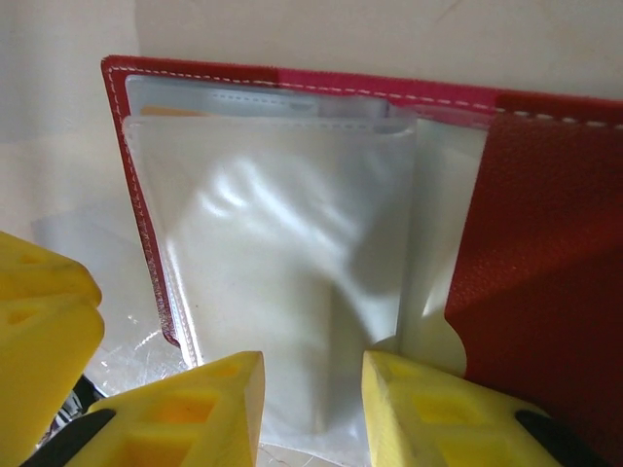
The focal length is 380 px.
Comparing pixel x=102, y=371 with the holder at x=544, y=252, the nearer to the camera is the holder at x=544, y=252.
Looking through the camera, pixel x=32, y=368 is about 8.4 cm away.
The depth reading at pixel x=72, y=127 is 14.1 cm.
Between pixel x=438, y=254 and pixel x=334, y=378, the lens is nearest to pixel x=438, y=254.
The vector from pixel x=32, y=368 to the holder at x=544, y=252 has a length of 10.4 cm.
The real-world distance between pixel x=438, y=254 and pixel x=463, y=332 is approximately 1.5 cm.
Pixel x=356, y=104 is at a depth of 6.9 cm.
